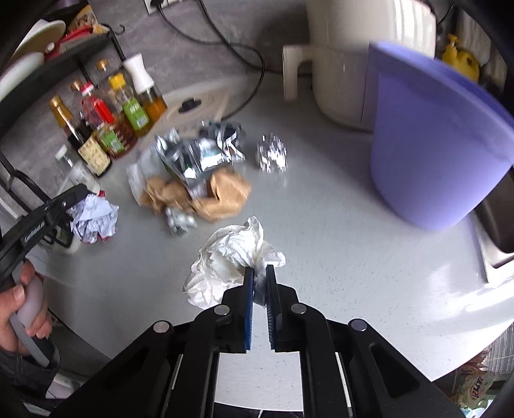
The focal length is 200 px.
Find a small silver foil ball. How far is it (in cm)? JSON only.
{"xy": [272, 154], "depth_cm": 22.6}
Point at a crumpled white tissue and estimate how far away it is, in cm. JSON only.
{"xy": [228, 257], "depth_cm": 12.8}
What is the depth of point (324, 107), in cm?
28.4
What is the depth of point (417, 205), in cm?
15.0
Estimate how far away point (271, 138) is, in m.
0.232
